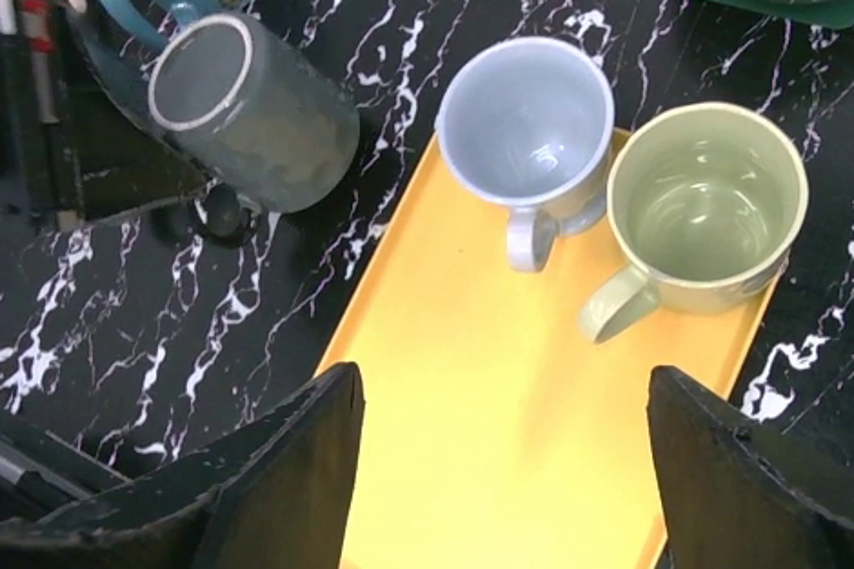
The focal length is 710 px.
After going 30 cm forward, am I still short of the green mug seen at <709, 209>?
no

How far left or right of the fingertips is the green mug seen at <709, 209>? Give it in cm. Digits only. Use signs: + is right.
+11.3

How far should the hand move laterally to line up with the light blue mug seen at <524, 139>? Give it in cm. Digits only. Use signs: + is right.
+0.9

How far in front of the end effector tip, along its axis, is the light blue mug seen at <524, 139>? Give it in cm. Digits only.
23.1

